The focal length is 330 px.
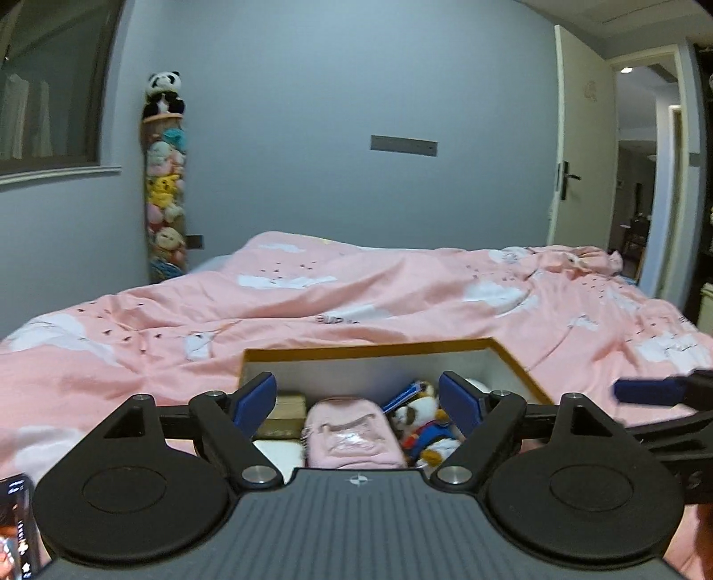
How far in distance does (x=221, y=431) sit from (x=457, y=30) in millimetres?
2503

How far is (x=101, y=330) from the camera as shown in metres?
0.41

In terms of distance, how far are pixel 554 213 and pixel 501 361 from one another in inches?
75.50

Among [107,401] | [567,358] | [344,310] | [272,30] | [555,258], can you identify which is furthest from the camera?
[272,30]

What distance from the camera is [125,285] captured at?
1566mm

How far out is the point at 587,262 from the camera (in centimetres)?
110.7

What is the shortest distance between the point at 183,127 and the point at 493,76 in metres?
2.05

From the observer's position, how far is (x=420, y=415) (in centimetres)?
33.0

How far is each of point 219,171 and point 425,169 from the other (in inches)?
50.26

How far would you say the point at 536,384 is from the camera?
0.30 m

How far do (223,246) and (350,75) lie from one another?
52.98 inches

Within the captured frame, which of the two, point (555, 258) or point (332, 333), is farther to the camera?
point (555, 258)

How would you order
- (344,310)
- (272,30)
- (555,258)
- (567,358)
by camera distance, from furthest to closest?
(272,30) > (555,258) > (344,310) > (567,358)

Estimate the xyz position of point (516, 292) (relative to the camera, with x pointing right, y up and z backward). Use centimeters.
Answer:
(40.8, 1.4, -78.4)

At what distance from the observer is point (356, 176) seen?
1.91m

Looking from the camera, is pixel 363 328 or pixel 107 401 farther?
pixel 363 328

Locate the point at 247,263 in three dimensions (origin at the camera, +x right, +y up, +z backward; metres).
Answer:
(-0.305, 0.098, -0.886)

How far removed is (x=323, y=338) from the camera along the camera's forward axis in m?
0.53

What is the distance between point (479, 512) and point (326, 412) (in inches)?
12.17

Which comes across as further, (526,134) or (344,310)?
(526,134)

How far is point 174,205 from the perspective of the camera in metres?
1.72

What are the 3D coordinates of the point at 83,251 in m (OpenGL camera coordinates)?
(-1.291, 0.218, -1.157)

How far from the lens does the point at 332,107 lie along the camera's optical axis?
1766 mm
